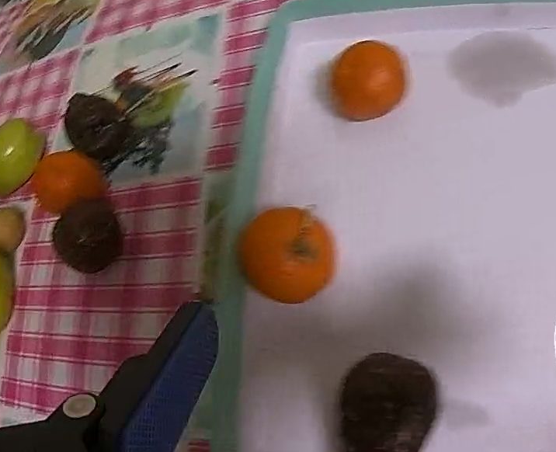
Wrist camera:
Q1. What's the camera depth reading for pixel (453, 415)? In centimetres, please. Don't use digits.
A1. fifteen centimetres

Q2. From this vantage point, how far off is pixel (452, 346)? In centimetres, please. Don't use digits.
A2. sixteen centimetres

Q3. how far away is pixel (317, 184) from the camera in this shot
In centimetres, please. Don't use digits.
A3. twenty-one centimetres

